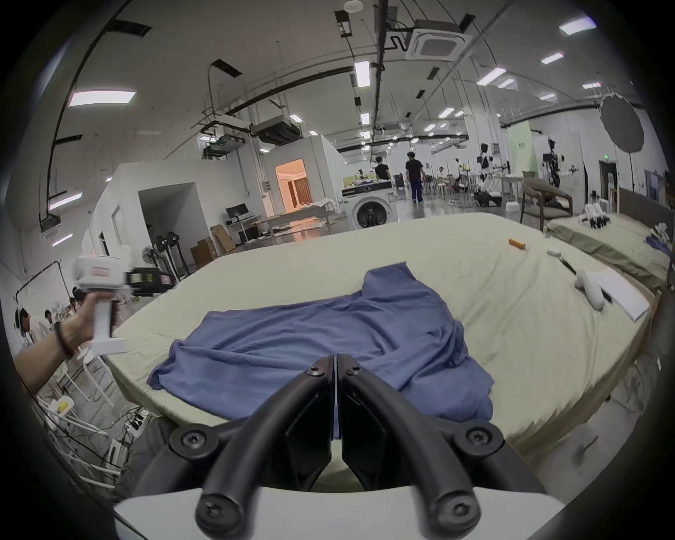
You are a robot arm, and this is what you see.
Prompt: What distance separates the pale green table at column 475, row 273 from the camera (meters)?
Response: 0.441

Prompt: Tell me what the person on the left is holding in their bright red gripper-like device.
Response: The handheld device on the left is white and black, not bright red, and nothing can be clearly seen in it.

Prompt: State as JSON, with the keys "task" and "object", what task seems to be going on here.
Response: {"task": "handling or folding fabric with handheld grippers", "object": "blue cloth"}

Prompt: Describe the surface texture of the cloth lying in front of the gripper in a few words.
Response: Wrinkled and folded

